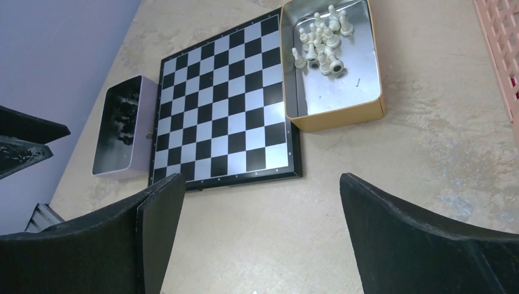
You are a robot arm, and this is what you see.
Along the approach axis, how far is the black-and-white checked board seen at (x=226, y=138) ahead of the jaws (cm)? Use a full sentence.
Projected onto the approach axis, the distance from the fingertips to the black-and-white checked board seen at (x=226, y=138) comes to 19.1 cm.
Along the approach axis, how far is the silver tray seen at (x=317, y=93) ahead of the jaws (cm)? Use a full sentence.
Projected onto the approach axis, the distance from the fingertips to the silver tray seen at (x=317, y=93) comes to 21.5 cm.
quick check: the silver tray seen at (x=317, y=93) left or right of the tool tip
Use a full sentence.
To reach the silver tray seen at (x=317, y=93), the hand has to go right.
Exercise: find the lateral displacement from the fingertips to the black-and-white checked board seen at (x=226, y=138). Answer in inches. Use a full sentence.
The lateral shift required before the jaws line up with the black-and-white checked board seen at (x=226, y=138) is 2.3 in left.
